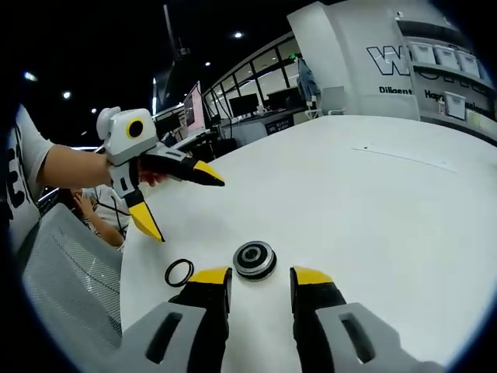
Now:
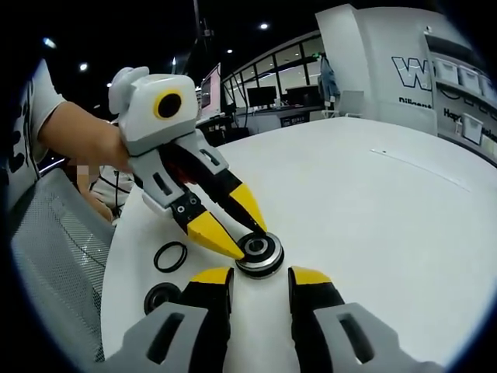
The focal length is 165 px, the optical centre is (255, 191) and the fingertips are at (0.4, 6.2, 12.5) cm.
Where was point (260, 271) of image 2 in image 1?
[256, 274]
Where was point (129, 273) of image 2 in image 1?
[142, 291]
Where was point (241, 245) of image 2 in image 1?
[238, 255]
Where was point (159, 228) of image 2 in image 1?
[165, 248]
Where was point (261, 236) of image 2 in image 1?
[255, 245]
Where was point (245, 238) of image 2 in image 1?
[242, 248]
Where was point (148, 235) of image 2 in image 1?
[156, 255]
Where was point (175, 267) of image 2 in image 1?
[185, 281]
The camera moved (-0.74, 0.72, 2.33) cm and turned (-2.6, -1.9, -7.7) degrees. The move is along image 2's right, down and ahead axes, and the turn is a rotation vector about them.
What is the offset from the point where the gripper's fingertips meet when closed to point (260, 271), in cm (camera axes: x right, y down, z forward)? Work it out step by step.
Same point in image 1: (256, 274)
Lens distortion: small
With the camera's turn undone = (256, 274) rotated by (2.6, 1.9, 7.7) degrees = (251, 265)
Parallax in x = 251 − 260 = -9 px, too small to triangulate
Estimated depth ≈ 11.8 cm
Right of the camera ≈ 0.4 cm
Down from the camera ≈ 6.2 cm
Offset = (right, down, depth) − fingertips = (0.4, 6.2, 11.8) − (0.4, 6.2, 12.5) = (0.0, 0.0, -0.7) cm
Is that point where the fingertips would close? yes
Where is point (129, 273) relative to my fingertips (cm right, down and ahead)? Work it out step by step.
Same point in image 1: (142, 291)
Lens distortion: too large to triangulate
Estimated depth ≈ 13.8 cm
Right of the camera ≈ -15.4 cm
Down from the camera ≈ 10.0 cm
Offset = (right, down, depth) − fingertips = (-15.4, 10.0, 13.8) − (0.4, 6.2, 12.5) = (-15.8, 3.8, 1.3) cm
Is that point where the fingertips would close? no
